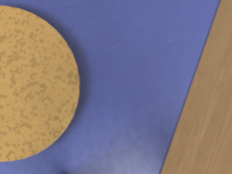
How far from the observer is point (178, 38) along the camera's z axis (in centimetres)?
14.8

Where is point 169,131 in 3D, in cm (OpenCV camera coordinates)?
(3.2, 2.7, 15.1)

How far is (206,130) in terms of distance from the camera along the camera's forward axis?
89.9 centimetres

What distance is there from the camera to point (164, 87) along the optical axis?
0.490 feet

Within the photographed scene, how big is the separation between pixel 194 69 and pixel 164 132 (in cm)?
4.2

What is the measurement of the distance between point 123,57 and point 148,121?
42 millimetres

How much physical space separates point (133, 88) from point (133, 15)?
0.043m

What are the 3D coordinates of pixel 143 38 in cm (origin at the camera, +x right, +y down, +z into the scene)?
(1.6, -2.8, 14.8)

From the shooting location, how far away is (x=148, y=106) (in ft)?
0.492

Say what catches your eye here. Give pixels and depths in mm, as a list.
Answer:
- coaster (21, 83): 143 mm

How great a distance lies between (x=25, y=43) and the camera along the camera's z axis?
142 mm

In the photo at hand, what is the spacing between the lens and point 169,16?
0.147 m

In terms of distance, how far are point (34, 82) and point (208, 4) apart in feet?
0.362

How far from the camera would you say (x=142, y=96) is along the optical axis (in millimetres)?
150

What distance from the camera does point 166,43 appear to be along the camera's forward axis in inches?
5.82
